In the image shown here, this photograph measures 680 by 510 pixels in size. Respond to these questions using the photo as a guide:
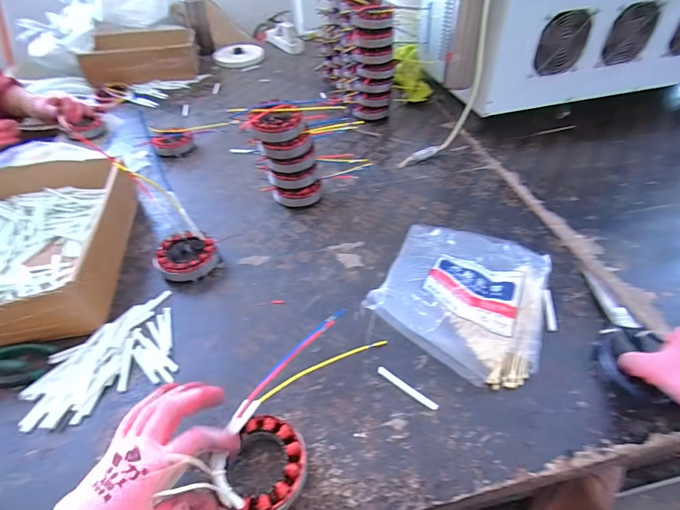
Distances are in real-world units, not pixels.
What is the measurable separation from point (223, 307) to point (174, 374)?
0.102 m

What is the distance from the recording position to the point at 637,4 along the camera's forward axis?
0.723 meters

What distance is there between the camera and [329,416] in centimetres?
40.0

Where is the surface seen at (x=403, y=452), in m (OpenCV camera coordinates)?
(0.063, 0.197, 0.374)

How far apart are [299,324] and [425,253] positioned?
0.210 m

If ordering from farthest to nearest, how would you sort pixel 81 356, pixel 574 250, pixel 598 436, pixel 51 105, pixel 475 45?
pixel 51 105 > pixel 475 45 > pixel 574 250 > pixel 81 356 > pixel 598 436

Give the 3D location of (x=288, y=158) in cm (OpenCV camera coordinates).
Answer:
(-8.4, -15.8, 61.1)

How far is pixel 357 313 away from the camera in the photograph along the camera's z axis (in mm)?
501

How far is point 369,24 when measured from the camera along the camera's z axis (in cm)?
76.5

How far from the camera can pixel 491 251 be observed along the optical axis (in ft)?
1.826

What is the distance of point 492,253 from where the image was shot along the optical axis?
1.816 feet

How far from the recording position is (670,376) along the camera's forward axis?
0.348m

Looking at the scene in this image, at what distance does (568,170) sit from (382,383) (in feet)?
1.916

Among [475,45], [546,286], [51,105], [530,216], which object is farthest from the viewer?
[51,105]

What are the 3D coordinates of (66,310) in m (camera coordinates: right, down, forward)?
(-0.323, 0.065, 0.442)

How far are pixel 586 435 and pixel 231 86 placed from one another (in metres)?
1.126

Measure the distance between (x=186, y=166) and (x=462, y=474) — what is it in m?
0.716

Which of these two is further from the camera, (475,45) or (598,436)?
(475,45)

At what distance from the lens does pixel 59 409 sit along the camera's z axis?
40.2 cm

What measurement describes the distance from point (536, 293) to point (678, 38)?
73.9 centimetres

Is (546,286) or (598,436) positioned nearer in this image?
(598,436)

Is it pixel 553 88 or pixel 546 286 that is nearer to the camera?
pixel 546 286

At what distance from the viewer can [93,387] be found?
418mm
